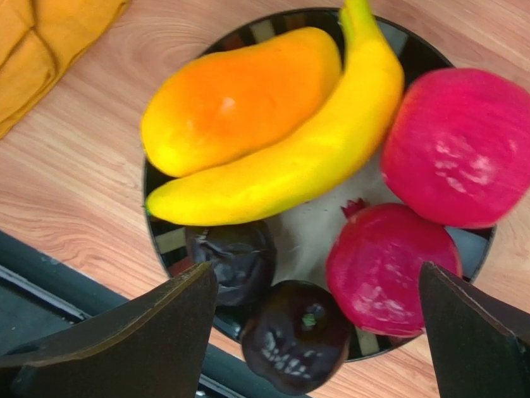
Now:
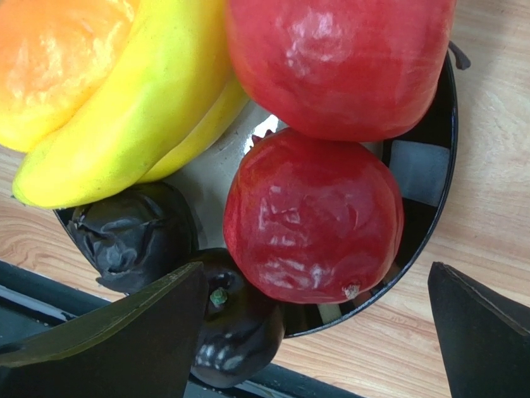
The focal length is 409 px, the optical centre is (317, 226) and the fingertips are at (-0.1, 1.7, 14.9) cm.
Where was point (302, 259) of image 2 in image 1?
[398, 300]
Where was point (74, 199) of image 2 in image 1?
[215, 221]
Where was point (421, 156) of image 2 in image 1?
[467, 241]
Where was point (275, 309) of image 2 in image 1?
[347, 338]
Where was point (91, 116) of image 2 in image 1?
[264, 165]
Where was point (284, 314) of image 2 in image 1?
[350, 343]
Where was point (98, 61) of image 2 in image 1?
[271, 125]
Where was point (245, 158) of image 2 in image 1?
[358, 218]
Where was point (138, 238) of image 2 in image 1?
[249, 262]
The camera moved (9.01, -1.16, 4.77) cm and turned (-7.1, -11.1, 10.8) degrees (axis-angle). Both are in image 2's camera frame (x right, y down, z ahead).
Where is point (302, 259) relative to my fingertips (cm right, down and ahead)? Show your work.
In image 1: (398, 300)
Lens distortion: small
Corrected for the turn = (398, 300) rotated by (7.1, 11.1, -10.8) degrees = (491, 227)
Shift in x = 491 - 302 = 189 px
Pixels from centre = 491 - 317 = 174 px
Depth = (focal length * move right - pixels from centre * move ahead) / shift = (409 * 9.01 - 174 * 4.77) / 189 = (3685.09 - 829.98) / 189 = 2855.11 / 189 = 15.1 cm
Right of the camera = (x - centre x) * depth / focal length = (302 - 317) * 15.1 / 409 = -0.6 cm
Down from the camera = (y - centre y) * depth / focal length = (259 - 226) * 15.1 / 409 = 1.2 cm
Offset = (right, down, depth) - fingertips = (-0.6, 1.2, 15.1) - (-0.1, 1.7, 14.9) = (-0.5, -0.5, 0.2) cm
Between the fingers? yes
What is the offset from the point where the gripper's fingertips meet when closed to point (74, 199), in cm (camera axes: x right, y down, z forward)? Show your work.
In image 1: (215, 221)
Lens distortion: small
Corrected for the turn = (215, 221) rotated by (7.1, 11.1, -10.8) degrees = (292, 183)
Shift in x = 292 - 74 = 218 px
Pixels from centre = 292 - 317 = -25 px
Depth = (focal length * move right - pixels from centre * move ahead) / shift = (409 * 9.01 - (-25) * 4.77) / 218 = (3685.09 - (-119.25)) / 218 = 3804.34 / 218 = 17.5 cm
Right of the camera = (x - centre x) * depth / focal length = (74 - 317) * 17.5 / 409 = -10.4 cm
Down from the camera = (y - centre y) * depth / focal length = (199 - 226) * 17.5 / 409 = -1.2 cm
Offset = (right, down, depth) - fingertips = (-10.4, -1.2, 17.5) - (-0.1, 1.7, 14.9) = (-10.3, -2.9, 2.6) cm
Between the fingers? no
